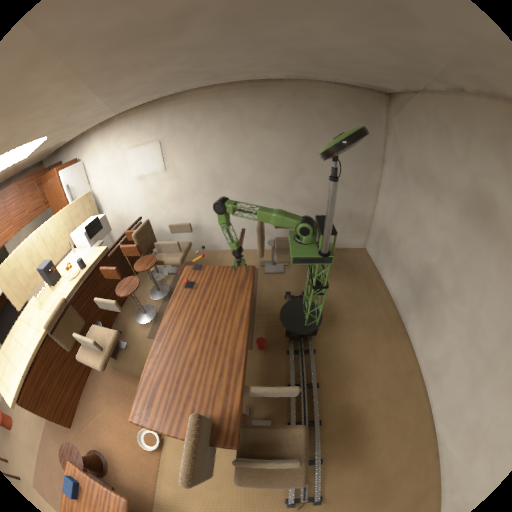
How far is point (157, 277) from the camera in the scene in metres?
3.071

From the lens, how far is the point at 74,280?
1.750m

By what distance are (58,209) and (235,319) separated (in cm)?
394.0

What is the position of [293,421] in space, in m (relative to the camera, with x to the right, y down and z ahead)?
(0.348, 1.536, 1.405)

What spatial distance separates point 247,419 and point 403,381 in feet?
5.743

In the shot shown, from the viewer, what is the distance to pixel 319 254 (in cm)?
137.0

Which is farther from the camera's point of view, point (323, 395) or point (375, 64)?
point (323, 395)

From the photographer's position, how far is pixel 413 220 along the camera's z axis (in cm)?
194.6

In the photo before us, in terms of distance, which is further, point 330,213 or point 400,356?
point 400,356

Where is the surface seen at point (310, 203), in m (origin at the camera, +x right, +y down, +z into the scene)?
(0.860, -0.828, 3.027)

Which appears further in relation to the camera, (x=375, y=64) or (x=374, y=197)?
(x=374, y=197)

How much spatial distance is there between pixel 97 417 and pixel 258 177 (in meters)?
3.888

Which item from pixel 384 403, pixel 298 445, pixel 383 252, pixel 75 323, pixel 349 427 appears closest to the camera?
pixel 298 445

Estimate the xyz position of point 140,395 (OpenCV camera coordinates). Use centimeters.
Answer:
(-82.6, 99.8, 103.0)

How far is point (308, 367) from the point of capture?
6.184ft

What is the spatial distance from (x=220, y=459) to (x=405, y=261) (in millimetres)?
3089

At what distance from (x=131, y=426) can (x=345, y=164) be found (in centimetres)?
431.6

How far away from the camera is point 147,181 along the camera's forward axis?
2.892 metres

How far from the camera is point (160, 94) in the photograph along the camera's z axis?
187.5 centimetres

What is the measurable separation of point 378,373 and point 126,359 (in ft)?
9.902

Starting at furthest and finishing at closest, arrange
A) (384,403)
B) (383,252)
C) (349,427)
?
(383,252), (384,403), (349,427)

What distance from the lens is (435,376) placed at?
126.1 centimetres

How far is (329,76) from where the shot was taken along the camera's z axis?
1.613 meters
